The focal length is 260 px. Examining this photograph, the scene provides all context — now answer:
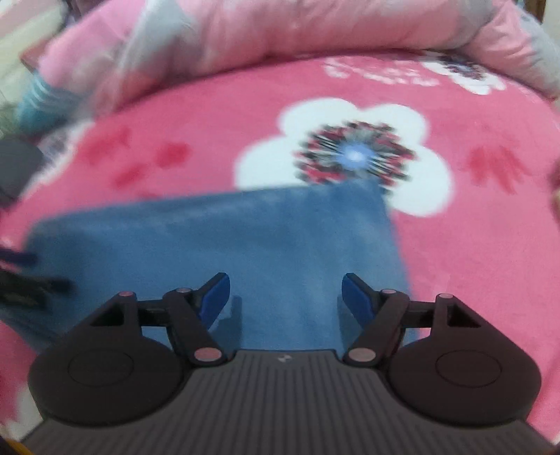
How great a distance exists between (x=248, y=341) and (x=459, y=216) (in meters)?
0.224

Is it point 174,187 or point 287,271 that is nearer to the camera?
point 287,271

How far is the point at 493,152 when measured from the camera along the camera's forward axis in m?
0.266

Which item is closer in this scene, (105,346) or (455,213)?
(105,346)

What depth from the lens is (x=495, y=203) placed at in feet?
0.734

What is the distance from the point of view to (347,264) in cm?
19.7

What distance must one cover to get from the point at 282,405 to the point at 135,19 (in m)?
0.552

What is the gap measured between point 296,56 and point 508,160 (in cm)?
40.0

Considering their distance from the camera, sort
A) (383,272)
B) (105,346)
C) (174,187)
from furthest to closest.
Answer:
(174,187) → (383,272) → (105,346)

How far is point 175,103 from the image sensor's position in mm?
390

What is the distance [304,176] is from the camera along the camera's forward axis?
26.8 cm

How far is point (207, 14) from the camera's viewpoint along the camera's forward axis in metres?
0.325

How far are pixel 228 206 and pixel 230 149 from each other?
0.310 ft

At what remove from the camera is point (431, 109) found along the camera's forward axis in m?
0.319

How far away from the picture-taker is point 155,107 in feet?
1.292

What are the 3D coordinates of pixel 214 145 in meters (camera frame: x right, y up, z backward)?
(-0.089, 0.090, -0.313)

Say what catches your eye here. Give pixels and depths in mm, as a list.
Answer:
- jeans (280, 245): 215 mm
- pink floral blanket (217, 116): 348 mm

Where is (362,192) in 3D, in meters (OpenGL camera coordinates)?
(0.067, 0.022, -0.224)
